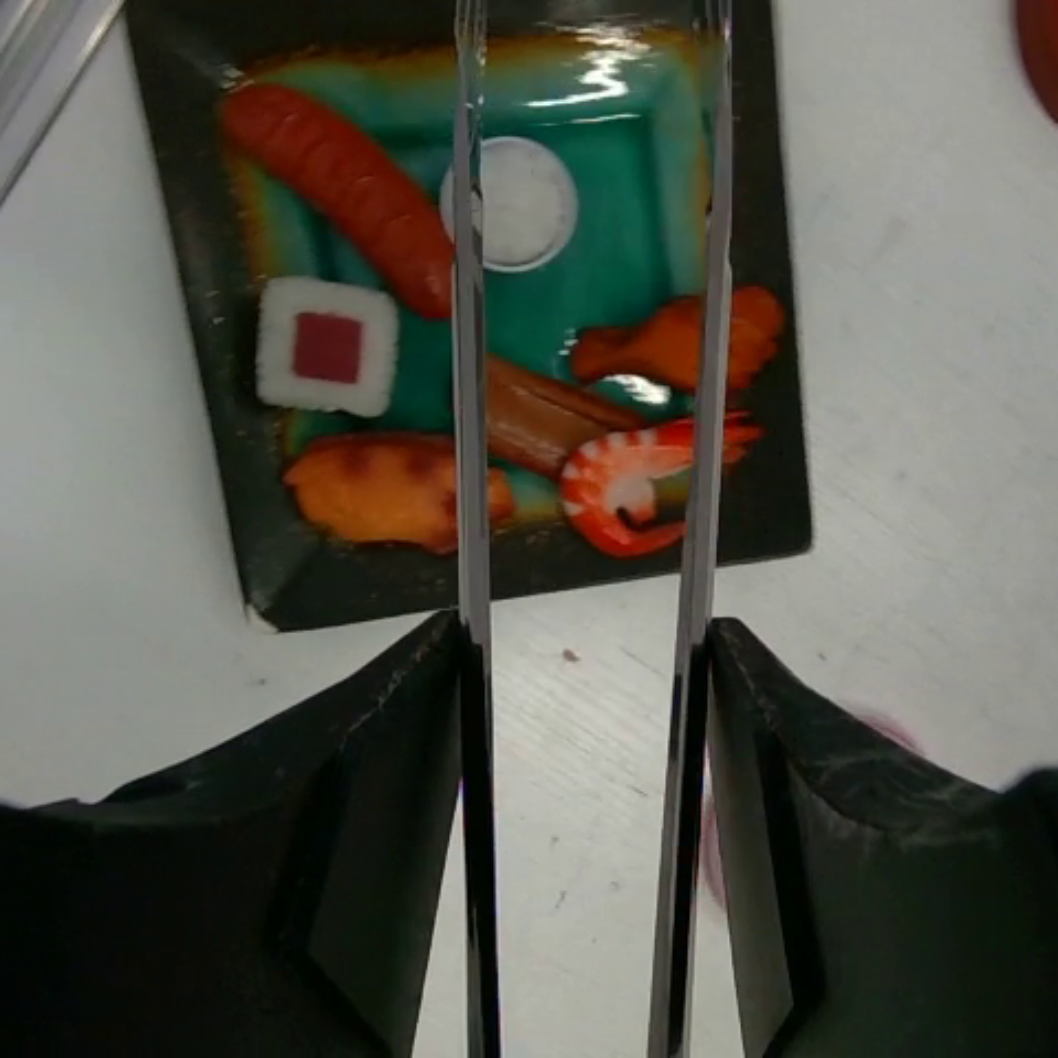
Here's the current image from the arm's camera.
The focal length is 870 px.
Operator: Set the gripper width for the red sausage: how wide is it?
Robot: About 2.7cm across.
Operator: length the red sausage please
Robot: Roughly 8.5cm at its longest.
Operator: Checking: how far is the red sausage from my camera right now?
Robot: Maybe 26.3cm.
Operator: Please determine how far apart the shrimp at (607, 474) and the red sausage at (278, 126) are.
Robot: approx 14.9cm
